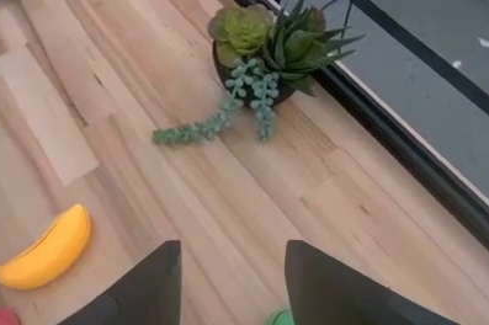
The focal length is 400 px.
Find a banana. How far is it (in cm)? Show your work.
Pixel: (36, 267)
Opposite edges: (9, 286), (89, 220)
Size in the image = sqrt((89 - 9)^2 + (286 - 220)^2) = 104 px
Real size: about 8.5 cm
Depth = focal length * real size / size in the image = 400 * 8.5 / 104 = 32.7 cm
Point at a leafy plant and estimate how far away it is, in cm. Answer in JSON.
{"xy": [238, 27], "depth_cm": 38.2}
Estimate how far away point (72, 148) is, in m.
0.421
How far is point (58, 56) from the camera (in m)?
0.478
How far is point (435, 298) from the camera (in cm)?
34.4
